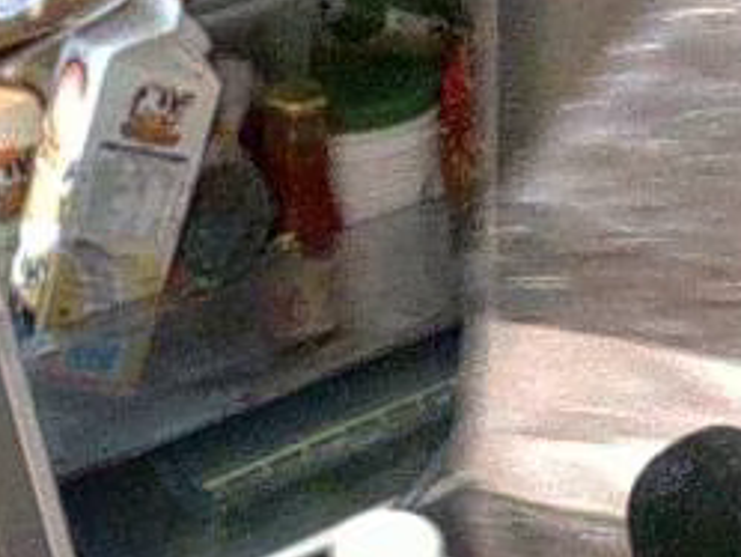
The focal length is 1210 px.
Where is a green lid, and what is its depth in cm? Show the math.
Pixel: (376, 93)
Opposite edges: (328, 95), (438, 95)
Size in the image = 438 - 328 = 110 px
Physical size ≈ 6.9 cm
Depth = focal length · physical size / size in the image = 1210 · 6.9 / 110 = 75.9 cm
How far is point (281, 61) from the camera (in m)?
0.709
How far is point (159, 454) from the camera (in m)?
0.752
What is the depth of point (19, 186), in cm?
70.7
